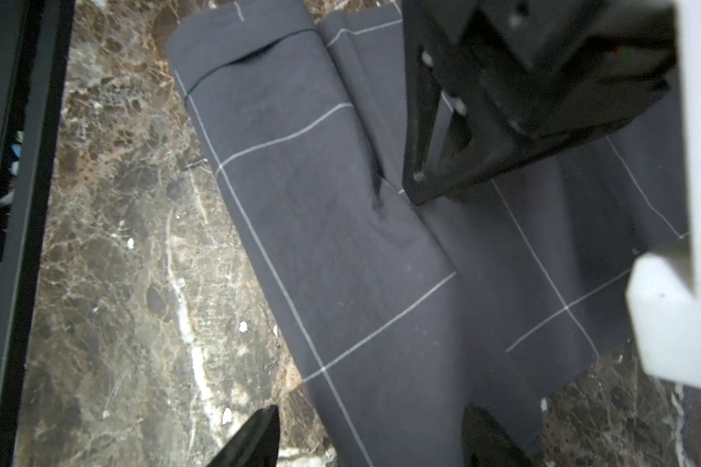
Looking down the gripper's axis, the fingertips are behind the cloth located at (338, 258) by 56 millimeters.
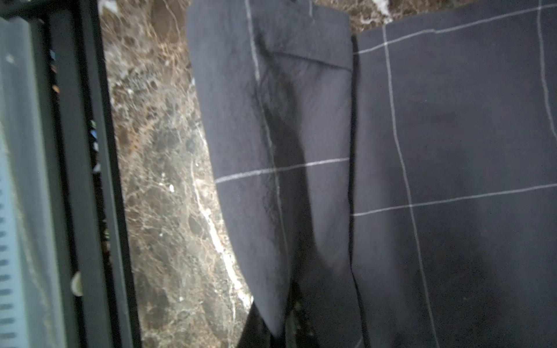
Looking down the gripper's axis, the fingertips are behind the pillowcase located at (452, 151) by 47 millimeters.
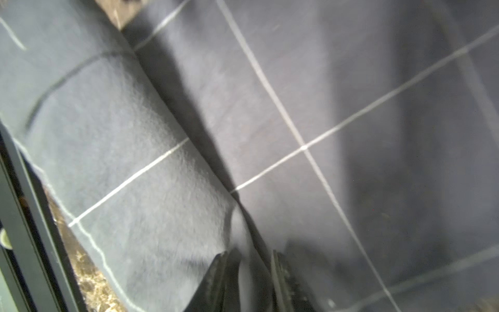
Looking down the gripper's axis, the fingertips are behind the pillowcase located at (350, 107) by 31 millimeters.
